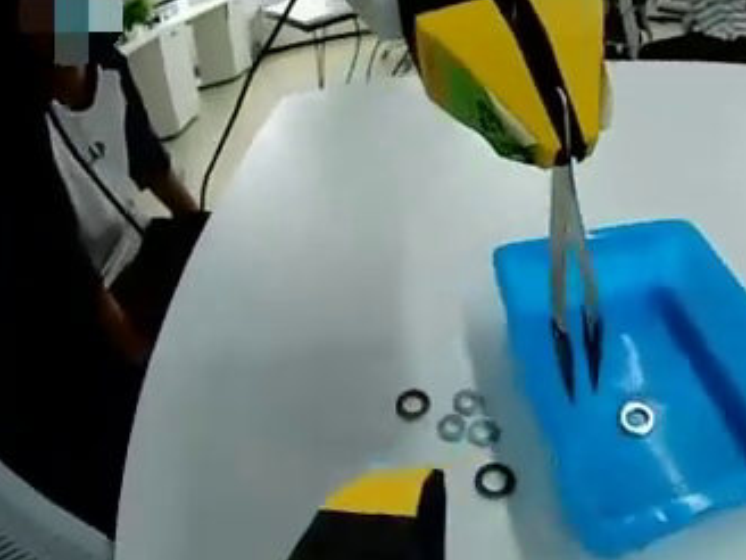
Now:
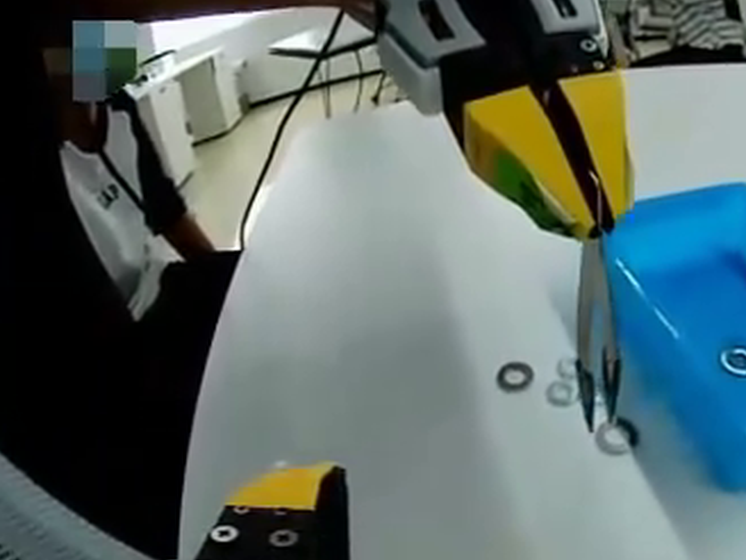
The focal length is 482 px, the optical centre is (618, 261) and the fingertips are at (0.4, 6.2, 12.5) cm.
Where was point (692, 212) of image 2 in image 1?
[624, 249]
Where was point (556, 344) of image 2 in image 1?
[458, 375]
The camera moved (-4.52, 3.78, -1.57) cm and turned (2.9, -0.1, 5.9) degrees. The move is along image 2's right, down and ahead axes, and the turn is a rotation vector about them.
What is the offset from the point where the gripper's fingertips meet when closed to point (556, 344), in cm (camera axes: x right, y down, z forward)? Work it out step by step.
Same point in image 1: (458, 375)
Lens distortion: too large to triangulate
Depth by eye ≈ 26.2 cm
Right of the camera = (x - centre x) · depth / focal length = (556 - 618) · 26.2 / 482 = -3.4 cm
Down from the camera = (y - centre y) · depth / focal length = (344 - 261) · 26.2 / 482 = 4.5 cm
From the fingertips = (right, down, depth) - fingertips = (-3.4, 4.5, 26.2) - (0.4, 6.2, 12.5) = (-3.8, -1.7, 13.7) cm
Between the fingers? no
